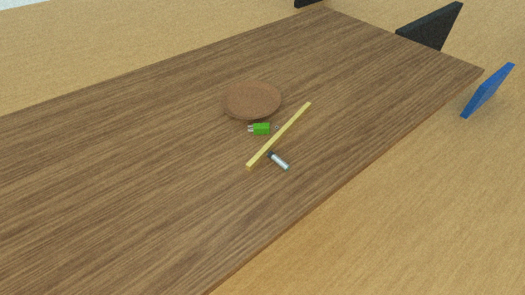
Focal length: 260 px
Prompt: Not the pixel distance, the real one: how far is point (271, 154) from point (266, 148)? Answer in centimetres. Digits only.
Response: 2.4

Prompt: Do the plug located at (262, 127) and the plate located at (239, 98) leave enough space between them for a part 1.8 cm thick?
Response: yes

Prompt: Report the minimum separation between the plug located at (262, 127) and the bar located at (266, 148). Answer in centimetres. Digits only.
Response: 2.2

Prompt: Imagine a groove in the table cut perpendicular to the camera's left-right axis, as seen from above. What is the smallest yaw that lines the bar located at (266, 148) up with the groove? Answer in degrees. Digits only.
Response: 39

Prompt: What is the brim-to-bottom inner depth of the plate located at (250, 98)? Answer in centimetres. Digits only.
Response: 1.1

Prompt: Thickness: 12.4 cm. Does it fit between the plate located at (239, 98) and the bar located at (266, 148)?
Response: no

